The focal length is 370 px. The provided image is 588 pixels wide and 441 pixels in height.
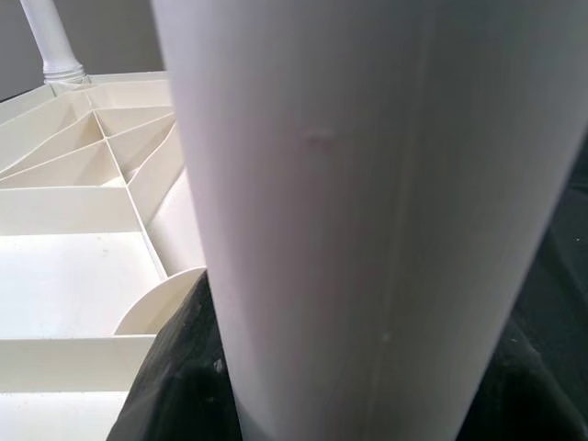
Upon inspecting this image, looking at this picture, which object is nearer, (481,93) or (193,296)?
(481,93)

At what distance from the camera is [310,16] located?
3.8 cm

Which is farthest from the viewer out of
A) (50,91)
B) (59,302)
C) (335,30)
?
(50,91)

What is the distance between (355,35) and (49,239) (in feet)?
0.789

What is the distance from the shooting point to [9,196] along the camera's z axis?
0.220 metres

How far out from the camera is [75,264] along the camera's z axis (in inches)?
7.89

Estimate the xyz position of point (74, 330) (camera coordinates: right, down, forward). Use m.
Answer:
(-0.093, 0.048, 0.157)

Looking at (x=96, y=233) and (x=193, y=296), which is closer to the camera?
(x=193, y=296)

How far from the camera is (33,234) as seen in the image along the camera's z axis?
0.225m

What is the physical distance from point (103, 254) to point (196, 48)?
0.630 feet

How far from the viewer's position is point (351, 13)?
3.7cm

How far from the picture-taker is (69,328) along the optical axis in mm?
158

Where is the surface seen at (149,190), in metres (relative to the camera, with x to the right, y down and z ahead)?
(-0.097, -0.018, 0.248)

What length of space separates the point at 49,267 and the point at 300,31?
0.705 feet

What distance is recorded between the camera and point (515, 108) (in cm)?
4.2

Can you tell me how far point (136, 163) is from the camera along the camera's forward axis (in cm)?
29.4

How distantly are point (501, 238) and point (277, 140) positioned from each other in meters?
0.034

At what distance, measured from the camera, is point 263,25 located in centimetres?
3.9

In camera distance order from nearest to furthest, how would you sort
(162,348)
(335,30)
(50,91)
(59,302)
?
(335,30), (162,348), (59,302), (50,91)

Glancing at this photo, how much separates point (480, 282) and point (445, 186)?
0.74 inches

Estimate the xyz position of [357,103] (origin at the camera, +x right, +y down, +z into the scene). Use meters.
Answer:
(0.007, -0.013, 0.041)

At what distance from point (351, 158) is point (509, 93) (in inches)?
0.74

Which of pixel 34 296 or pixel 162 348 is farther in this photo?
pixel 34 296
